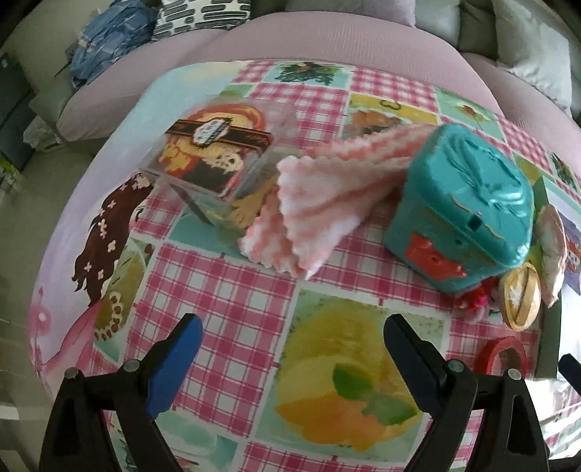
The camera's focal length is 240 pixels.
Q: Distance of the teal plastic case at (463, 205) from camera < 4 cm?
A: No.
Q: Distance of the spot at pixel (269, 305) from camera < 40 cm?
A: Yes.
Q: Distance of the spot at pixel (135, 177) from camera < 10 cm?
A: No.
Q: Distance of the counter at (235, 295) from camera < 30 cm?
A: Yes.
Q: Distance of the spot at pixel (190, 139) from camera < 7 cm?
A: No.
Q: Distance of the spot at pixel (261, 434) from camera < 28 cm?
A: Yes.
